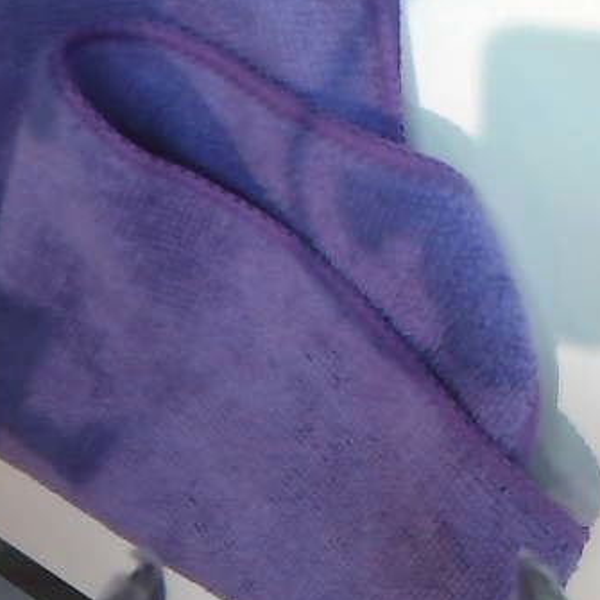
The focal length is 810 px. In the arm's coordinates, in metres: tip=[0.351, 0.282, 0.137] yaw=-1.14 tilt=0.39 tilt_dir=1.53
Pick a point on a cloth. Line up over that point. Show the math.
Cloth: pixel (197, 323)
Spot straight below the gripper: (513, 306)
Gap right in the picture ~ -0.076 m
Gap up in the picture ~ -0.018 m
Picture right, in the arm's axes = (cos(yaw), sin(yaw)) = (cos(-1.14), sin(-1.14)) = (0.418, -0.909)
Picture up, in the arm's axes = (-sin(yaw), cos(yaw)) = (0.909, 0.418)
Move = gap right * picture right + gap up * picture up = -0.076 * (0.418, -0.909) + (-0.018) * (0.909, 0.418) = (-0.048, 0.062) m
Goal = tip + move = (0.351, 0.282) + (-0.048, 0.062) = (0.303, 0.344) m
Distance to move = sqrt((-0.048)**2 + 0.062**2) = 0.078 m
Lined up before moving (within 0.02 m)? 0.078 >= 0.02, so no
